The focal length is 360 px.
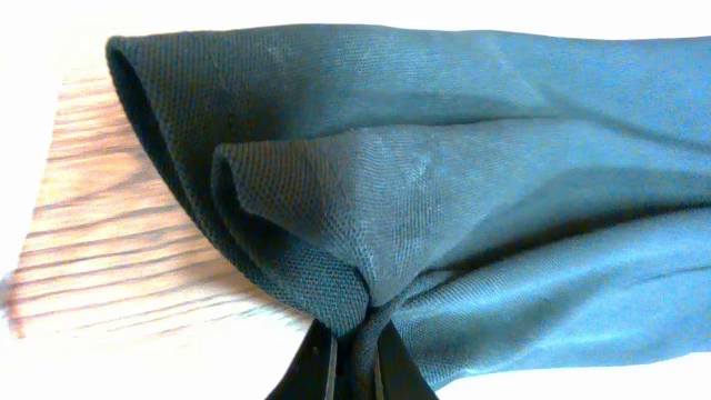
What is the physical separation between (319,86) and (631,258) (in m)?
0.180

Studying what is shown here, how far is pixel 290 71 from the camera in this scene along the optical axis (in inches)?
5.18

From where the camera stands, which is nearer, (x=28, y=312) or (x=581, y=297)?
(x=28, y=312)

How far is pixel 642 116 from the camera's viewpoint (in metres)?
0.178

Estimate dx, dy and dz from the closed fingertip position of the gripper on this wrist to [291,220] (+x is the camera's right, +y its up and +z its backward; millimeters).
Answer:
(-15, 29, 7)

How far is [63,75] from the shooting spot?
0.136 metres

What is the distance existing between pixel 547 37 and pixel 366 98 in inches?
3.52

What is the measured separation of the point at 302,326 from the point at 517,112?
14.5 cm

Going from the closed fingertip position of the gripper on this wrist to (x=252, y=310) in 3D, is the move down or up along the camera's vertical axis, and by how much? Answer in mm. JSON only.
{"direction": "down", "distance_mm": 19}

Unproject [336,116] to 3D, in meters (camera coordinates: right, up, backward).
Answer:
(-0.008, 0.034, -0.143)

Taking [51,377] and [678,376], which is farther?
[678,376]

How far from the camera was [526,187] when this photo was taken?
0.161 meters

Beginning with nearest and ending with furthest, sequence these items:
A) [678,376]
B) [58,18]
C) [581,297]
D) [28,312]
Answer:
[58,18] < [28,312] < [581,297] < [678,376]

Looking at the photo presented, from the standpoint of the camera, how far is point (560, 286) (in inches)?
7.09

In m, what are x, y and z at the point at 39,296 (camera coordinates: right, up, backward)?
(-0.138, -0.041, -0.156)

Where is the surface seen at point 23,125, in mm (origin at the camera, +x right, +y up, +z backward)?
(-121, 28, -130)

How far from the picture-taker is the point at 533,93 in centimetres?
16.3

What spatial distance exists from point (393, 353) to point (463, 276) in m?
0.107

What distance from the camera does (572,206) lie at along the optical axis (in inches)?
7.10

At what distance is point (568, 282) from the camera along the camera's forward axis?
18.1 centimetres

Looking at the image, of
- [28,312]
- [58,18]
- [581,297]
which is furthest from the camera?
[581,297]

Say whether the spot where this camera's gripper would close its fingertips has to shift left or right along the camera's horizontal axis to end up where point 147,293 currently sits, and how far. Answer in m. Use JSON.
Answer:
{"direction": "left", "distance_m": 0.095}

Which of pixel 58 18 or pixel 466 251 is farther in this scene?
pixel 466 251

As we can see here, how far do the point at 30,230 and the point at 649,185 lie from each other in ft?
0.961

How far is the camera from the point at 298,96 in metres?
0.135

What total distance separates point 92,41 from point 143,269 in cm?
9.4

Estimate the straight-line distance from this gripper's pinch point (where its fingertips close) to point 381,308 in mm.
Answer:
9
